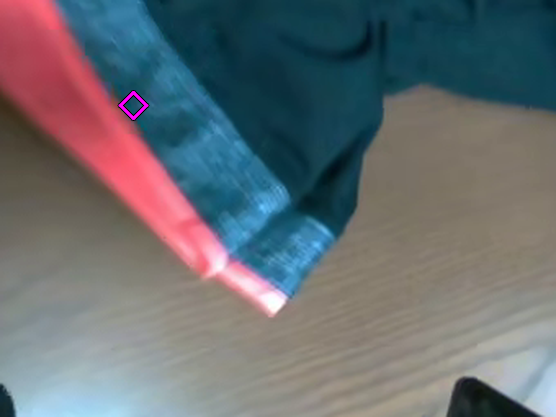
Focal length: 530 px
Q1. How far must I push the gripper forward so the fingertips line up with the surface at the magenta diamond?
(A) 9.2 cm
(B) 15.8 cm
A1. (B) 15.8 cm

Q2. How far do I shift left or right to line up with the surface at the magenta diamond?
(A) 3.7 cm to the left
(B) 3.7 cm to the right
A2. (A) 3.7 cm to the left

